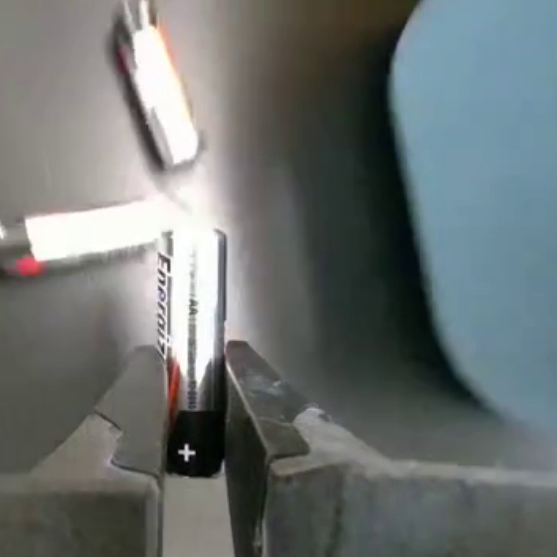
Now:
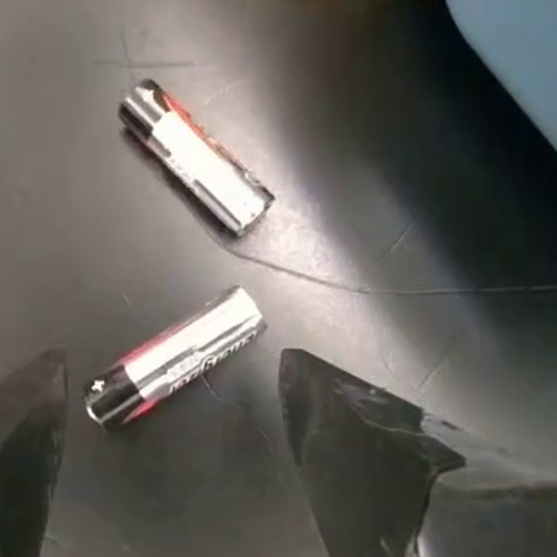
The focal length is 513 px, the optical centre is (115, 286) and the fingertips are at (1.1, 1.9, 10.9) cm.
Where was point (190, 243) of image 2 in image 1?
[123, 156]
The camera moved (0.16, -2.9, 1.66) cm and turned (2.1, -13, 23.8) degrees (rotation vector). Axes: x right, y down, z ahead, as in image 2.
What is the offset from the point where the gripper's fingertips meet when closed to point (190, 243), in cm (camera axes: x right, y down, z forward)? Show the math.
In image 1: (123, 156)
Lens distortion: small
Without the rotation = (123, 156) rotated by (-2.1, 13, -23.8) degrees = (187, 157)
Disparity in y = 157 - 243 = -86 px
Pixels from centre = 157 - 286 = -129 px
Depth = (focal length · move down - pixels from centre · move ahead) / disparity = (513 · (-2.9) - (-129) · 1.66) / (-86) = (-1487.7 - (-214.14)) / (-86) = -1273.56 / (-86) = 14.8 cm
Right of the camera = (x - centre x) · depth / focal length = (190 - 115) · 14.8 / 513 = 2.2 cm
Down from the camera = (y - centre y) · depth / focal length = (243 - 286) · 14.8 / 513 = -1.2 cm
Offset = (right, down, depth) - fingertips = (2.2, -1.2, 14.8) - (1.1, 1.9, 10.9) = (1.1, -3.1, 3.9) cm
Between the fingers? no
